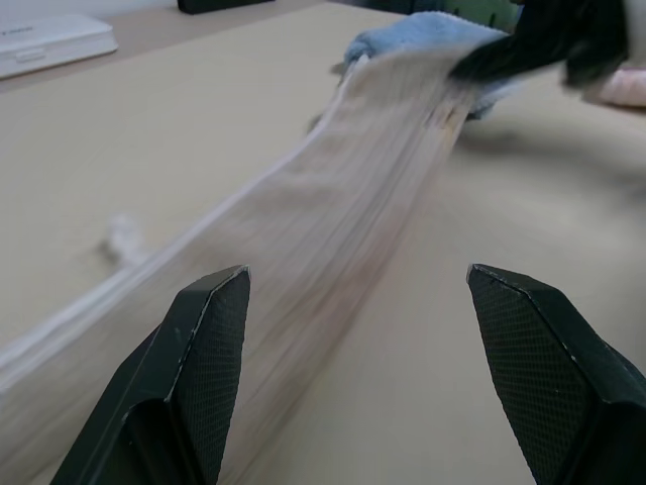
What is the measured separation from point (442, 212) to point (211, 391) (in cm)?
19.1

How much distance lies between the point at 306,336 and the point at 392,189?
11.5cm

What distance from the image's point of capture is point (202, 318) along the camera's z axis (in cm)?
7.0

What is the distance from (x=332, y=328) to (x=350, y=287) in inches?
0.98

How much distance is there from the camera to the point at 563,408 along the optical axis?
0.06 metres

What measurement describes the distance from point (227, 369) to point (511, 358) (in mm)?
57

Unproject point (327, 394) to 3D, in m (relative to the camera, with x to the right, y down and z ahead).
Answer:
(0.002, 0.055, 0.147)

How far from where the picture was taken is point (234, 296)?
0.09 metres

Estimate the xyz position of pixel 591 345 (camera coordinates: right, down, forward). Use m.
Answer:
(0.044, 0.016, 0.064)

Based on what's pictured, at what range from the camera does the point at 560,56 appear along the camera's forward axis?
0.762ft

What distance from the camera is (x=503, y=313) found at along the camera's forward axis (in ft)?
0.28

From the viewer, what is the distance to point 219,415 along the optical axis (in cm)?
7.3

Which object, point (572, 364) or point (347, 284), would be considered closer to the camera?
point (572, 364)

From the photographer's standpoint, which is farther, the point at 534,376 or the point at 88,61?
the point at 88,61

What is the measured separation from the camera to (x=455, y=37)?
1.226 feet

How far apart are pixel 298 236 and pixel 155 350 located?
14.4 cm

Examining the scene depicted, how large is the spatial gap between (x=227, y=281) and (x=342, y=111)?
0.790 feet

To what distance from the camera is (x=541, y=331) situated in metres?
0.07

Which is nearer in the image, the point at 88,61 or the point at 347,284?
the point at 347,284

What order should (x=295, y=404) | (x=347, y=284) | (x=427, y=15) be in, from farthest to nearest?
(x=427, y=15), (x=347, y=284), (x=295, y=404)

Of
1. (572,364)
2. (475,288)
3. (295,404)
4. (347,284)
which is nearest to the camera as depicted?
(572,364)

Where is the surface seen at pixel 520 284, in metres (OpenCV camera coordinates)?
(0.039, 0.008, 0.080)

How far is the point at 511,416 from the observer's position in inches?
3.20
